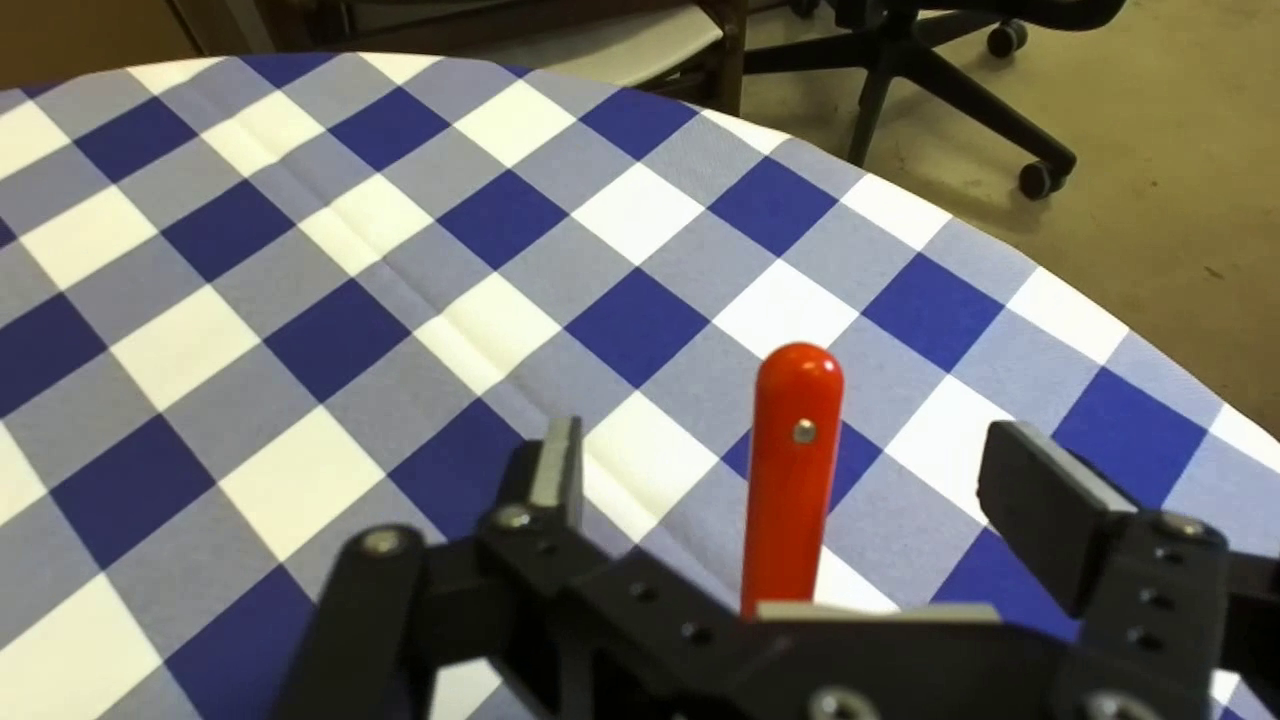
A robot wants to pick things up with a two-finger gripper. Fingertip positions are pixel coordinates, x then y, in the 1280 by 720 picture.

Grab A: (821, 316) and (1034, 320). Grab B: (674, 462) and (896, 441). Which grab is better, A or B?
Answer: B

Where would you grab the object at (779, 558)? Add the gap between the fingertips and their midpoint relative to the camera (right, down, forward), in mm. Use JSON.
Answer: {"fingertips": [[700, 477], [875, 480]], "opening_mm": 39, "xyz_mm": [33, 27, 164]}

